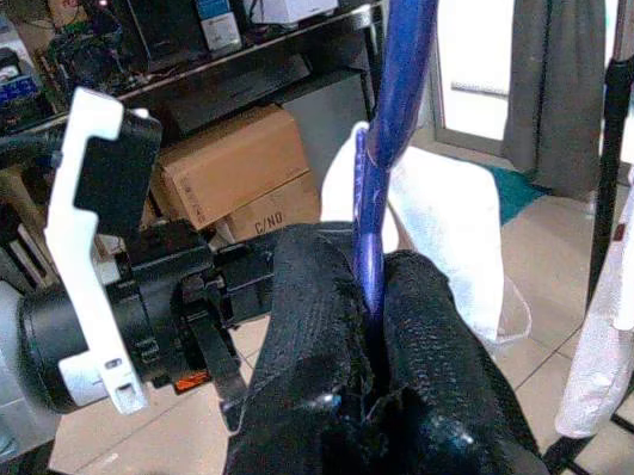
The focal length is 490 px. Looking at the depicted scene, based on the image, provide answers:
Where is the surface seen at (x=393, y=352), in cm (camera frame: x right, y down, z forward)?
(1.0, 1.5, 6.5)

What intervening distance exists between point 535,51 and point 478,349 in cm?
138.0

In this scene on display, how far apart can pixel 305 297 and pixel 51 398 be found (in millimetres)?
149

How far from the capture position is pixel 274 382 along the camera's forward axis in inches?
2.42

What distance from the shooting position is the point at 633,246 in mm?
443

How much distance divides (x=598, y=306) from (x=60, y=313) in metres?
0.575

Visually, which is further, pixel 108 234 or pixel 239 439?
pixel 108 234

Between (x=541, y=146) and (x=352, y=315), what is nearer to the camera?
(x=352, y=315)

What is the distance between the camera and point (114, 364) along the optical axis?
6.62 inches

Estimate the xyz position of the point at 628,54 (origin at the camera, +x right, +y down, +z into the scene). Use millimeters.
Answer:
(395, -232, 594)

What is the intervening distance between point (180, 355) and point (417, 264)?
0.122 m

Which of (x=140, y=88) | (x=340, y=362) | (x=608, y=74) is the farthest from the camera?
(x=140, y=88)

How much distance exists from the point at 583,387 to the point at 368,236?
680 mm

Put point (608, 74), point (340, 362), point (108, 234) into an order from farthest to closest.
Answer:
point (608, 74) > point (108, 234) > point (340, 362)

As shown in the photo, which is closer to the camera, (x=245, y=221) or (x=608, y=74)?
(x=608, y=74)

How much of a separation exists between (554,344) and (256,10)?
3.895 feet

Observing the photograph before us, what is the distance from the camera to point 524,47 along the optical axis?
1244 mm

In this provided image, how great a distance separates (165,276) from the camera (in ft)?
0.563

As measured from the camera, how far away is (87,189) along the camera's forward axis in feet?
0.469

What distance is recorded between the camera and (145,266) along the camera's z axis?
17.1cm

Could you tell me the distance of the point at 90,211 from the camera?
14.6 centimetres

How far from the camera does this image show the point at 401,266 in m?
0.081

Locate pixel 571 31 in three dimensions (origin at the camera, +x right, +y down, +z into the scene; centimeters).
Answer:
(62.1, -50.3, 114.4)
